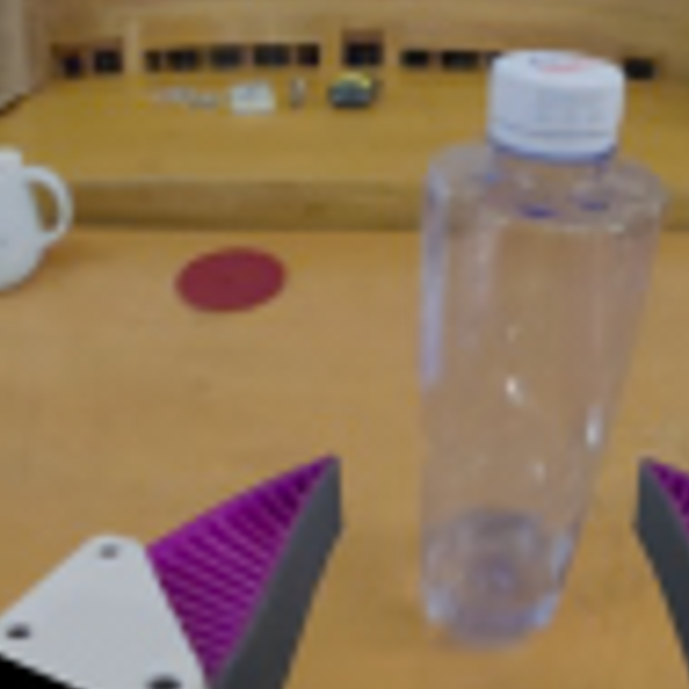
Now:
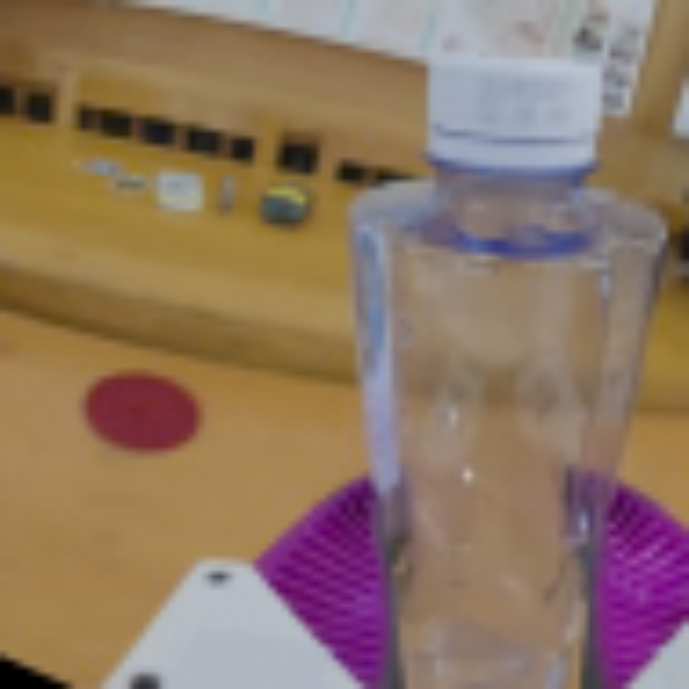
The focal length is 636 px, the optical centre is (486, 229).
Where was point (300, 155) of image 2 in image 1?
[366, 51]
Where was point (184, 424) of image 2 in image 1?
[271, 283]
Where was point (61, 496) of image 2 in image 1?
[161, 359]
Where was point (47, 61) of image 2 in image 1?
[107, 19]
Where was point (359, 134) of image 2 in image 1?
[417, 21]
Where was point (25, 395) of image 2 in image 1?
[124, 287]
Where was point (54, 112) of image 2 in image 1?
[122, 62]
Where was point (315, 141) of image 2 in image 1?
[377, 36]
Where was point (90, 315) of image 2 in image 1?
[180, 211]
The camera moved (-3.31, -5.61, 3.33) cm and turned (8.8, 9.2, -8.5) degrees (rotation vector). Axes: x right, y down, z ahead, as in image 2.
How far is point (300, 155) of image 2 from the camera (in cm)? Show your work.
Same point in image 1: (366, 51)
Lens distortion: too large to triangulate
Estimated depth ≈ 91.7 cm
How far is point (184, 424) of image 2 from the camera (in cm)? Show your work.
Same point in image 1: (271, 283)
Lens distortion: too large to triangulate
Estimated depth ≈ 39.4 cm
